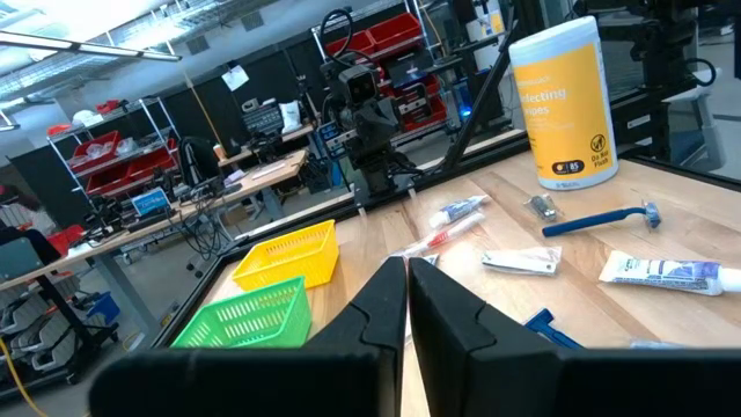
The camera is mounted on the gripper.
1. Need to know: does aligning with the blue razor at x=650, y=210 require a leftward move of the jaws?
nope
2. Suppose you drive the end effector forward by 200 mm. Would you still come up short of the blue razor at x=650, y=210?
yep
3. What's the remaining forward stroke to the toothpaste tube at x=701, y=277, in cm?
15.6
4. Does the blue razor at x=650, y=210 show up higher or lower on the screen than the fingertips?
higher
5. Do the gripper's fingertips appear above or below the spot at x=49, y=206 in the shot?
below
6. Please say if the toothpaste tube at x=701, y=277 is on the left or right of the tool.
right
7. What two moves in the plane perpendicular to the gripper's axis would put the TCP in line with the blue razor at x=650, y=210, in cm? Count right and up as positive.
[27.7, -7.5]
